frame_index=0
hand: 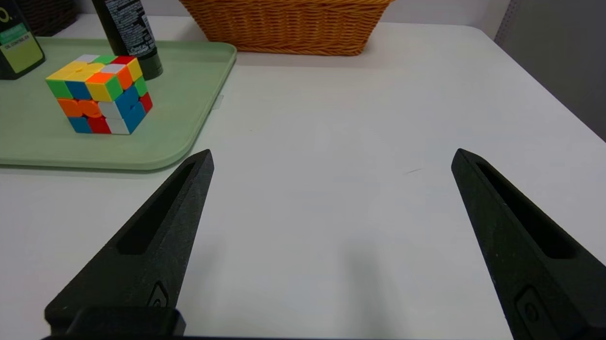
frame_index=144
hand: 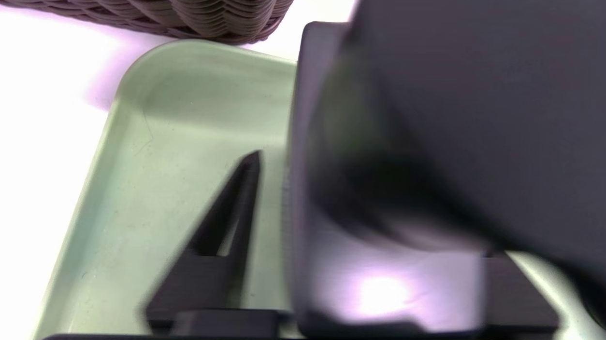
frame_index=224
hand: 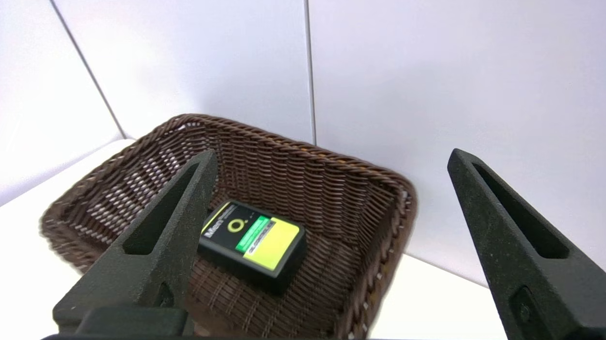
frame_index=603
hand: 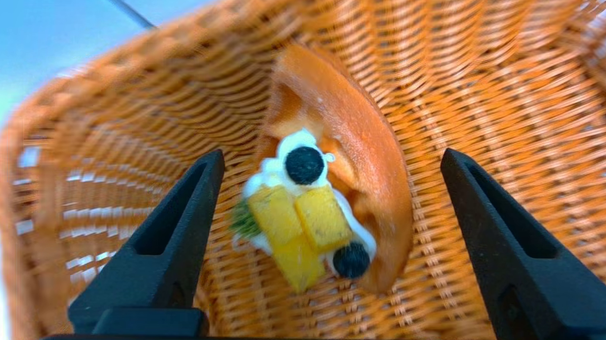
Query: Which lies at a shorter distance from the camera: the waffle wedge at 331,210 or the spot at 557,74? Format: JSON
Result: {"estimate": "waffle wedge at 331,210"}
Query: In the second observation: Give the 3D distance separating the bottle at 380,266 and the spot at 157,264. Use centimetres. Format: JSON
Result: {"estimate_cm": 12.0}
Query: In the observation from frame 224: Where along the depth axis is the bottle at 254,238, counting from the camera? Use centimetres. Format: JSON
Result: {"estimate_cm": 30.2}
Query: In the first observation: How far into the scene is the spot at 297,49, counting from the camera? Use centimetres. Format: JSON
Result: {"estimate_cm": 44.5}
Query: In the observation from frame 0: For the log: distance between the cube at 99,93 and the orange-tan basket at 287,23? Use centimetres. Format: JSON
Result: {"estimate_cm": 24.3}
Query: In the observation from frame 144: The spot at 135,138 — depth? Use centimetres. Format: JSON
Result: {"estimate_cm": 15.6}
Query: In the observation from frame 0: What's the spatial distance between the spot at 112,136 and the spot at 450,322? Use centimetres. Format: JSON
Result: {"estimate_cm": 31.3}
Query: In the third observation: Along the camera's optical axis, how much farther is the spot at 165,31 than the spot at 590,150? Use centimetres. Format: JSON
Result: {"estimate_cm": 14.4}
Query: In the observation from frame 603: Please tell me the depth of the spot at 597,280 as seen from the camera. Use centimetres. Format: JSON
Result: {"estimate_cm": 6.9}
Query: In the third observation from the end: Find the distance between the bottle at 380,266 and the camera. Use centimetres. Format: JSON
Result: {"estimate_cm": 6.0}
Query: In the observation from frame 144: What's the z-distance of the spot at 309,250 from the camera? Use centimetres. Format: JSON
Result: {"estimate_cm": 6.1}
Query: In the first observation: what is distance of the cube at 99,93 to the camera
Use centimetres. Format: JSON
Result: {"estimate_cm": 26.8}
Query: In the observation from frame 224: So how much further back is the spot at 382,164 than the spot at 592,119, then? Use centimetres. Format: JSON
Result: {"estimate_cm": 10.3}
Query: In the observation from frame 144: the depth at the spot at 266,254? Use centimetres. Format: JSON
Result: {"estimate_cm": 15.0}
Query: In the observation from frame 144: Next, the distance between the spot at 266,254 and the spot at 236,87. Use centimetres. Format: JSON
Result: {"estimate_cm": 8.8}
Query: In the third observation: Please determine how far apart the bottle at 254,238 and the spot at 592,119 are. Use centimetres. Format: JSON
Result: {"estimate_cm": 26.5}
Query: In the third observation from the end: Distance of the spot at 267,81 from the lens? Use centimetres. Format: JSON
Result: {"estimate_cm": 16.8}
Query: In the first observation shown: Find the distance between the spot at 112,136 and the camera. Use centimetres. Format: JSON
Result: {"estimate_cm": 29.6}
